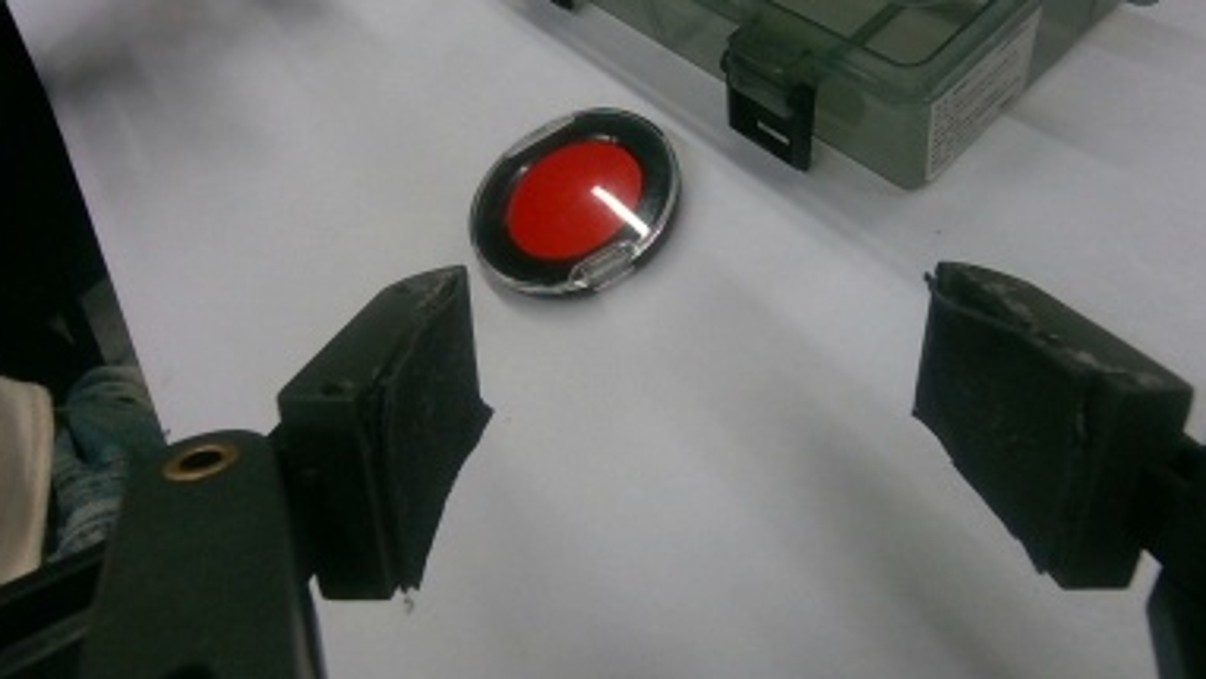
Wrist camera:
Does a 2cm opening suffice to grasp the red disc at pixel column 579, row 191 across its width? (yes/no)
No

